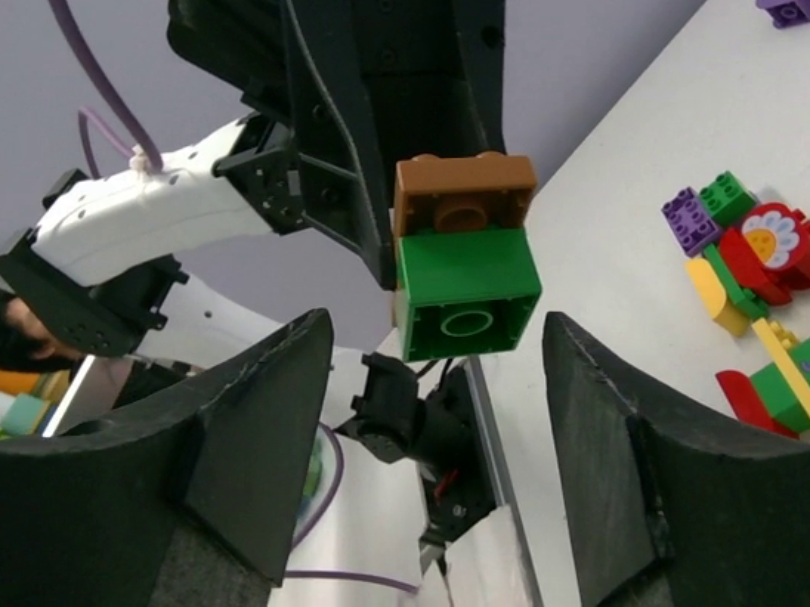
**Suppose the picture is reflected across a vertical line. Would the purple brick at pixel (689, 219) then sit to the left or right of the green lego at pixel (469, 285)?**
Left

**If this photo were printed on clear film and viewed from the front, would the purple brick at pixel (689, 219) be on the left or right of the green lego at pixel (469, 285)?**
Right

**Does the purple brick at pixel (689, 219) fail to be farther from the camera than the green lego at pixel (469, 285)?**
No

